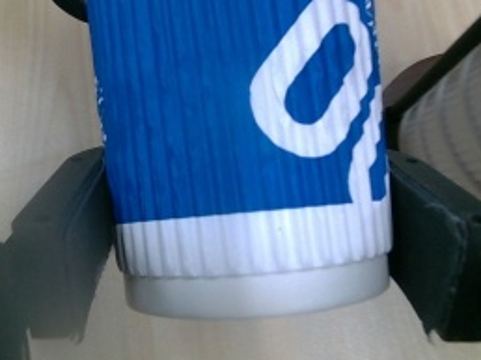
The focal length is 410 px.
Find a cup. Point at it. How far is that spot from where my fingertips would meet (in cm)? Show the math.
Where the fingertips would meet: at (234, 172), depth ~ 11.2 cm
Cup: at (232, 6), depth ~ 6.3 cm
Ahead = object depth - fingertip depth = 6.3 - 11.2 = -4.9 cm
Right of the fingertips ~ -0.4 cm
Down from the fingertips ~ -2.9 cm
Total distance = sqrt(ahead**2 + right**2 + down**2) = sqrt((-4.9)**2 + (-0.4)**2 + (-2.9)**2) = 5.7 cm
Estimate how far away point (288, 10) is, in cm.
6.3
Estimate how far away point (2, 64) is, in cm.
21.0
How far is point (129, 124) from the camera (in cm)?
7.1
